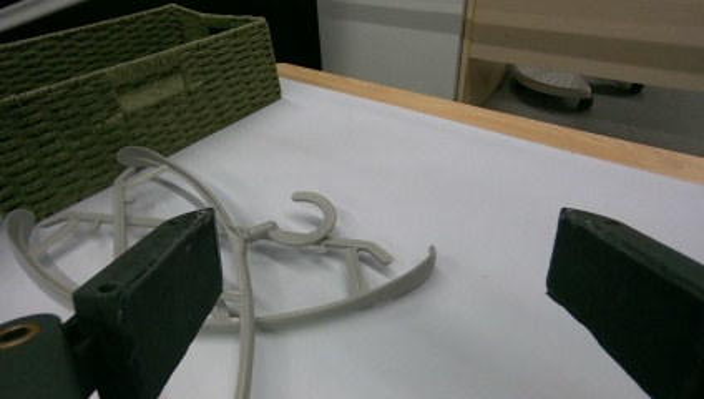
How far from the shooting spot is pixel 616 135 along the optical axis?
59.01 inches

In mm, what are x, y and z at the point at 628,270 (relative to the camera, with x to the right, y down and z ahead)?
(55, 14, 71)

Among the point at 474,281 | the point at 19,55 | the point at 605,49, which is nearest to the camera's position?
the point at 474,281

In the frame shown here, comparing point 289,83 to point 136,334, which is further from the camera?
point 289,83

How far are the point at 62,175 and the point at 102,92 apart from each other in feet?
0.325

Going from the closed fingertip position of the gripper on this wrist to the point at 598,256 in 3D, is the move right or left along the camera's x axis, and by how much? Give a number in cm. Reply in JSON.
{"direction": "right", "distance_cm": 4.5}

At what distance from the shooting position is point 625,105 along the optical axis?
1684mm

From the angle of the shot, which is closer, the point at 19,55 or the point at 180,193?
the point at 180,193

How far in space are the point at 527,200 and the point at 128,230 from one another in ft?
1.296

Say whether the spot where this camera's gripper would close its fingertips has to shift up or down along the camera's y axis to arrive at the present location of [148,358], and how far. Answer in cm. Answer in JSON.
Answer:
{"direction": "down", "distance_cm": 2.2}

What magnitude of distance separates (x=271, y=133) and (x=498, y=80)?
173.9 cm

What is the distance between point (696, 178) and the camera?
1.220ft

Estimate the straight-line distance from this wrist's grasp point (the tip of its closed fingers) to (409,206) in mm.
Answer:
251

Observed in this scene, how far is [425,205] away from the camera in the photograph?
14.15 inches

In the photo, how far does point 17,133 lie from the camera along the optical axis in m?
0.346

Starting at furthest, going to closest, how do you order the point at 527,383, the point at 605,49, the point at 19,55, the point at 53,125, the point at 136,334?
1. the point at 605,49
2. the point at 19,55
3. the point at 53,125
4. the point at 527,383
5. the point at 136,334

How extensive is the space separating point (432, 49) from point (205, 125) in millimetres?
1265

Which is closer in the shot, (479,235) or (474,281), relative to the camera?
(474,281)

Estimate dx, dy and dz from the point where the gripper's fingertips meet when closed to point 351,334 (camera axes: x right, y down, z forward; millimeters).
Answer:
(-9, 91, 146)

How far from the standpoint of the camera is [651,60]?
1.118 meters

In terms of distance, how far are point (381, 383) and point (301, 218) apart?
175 millimetres

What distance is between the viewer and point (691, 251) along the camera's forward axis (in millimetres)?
289

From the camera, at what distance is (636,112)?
1.633 m

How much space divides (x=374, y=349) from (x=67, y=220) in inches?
13.65

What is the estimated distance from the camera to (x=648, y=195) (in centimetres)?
34.3

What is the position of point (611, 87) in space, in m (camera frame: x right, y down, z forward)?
(1.322, -0.568, 1.818)

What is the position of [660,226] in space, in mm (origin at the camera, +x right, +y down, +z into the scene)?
(268, 24, 311)
